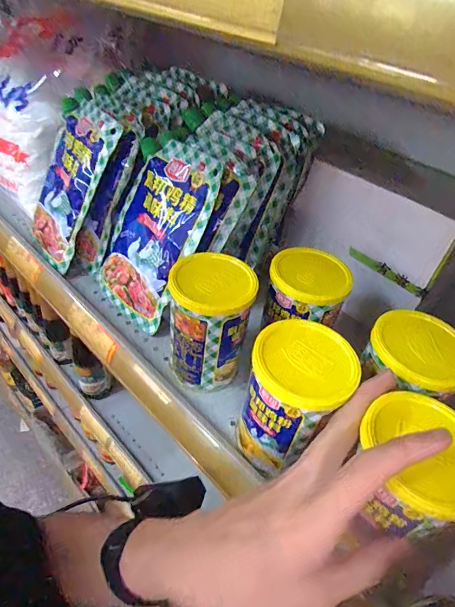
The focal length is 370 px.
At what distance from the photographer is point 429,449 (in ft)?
0.63

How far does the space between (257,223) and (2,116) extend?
375mm

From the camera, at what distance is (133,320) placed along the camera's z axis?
0.42m

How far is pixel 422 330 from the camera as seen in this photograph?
0.970ft

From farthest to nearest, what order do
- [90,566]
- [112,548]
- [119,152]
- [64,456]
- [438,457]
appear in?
[64,456] > [119,152] > [90,566] > [112,548] > [438,457]

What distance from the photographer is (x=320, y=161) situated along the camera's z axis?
0.40 meters

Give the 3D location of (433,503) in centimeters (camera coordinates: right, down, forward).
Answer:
(11.2, 10.9, 20.3)

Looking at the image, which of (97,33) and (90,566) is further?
(97,33)

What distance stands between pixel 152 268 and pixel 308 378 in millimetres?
214

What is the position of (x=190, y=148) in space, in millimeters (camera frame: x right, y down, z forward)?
(-37, -157, 377)

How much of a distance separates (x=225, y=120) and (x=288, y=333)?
0.26 meters

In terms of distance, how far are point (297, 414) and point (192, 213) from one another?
0.22 m

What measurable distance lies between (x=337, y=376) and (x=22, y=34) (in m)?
0.61

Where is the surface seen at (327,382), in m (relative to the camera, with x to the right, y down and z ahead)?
(0.067, 0.053, 0.252)

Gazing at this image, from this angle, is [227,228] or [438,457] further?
[227,228]

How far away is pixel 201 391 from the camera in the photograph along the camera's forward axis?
1.193 feet

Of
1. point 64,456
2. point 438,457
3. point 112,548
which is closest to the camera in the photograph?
point 438,457

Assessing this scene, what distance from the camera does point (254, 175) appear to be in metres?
0.37

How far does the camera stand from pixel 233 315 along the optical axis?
11.87 inches

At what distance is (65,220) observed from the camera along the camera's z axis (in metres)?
0.44

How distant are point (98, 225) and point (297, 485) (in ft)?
1.20

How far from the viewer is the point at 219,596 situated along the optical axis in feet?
0.73
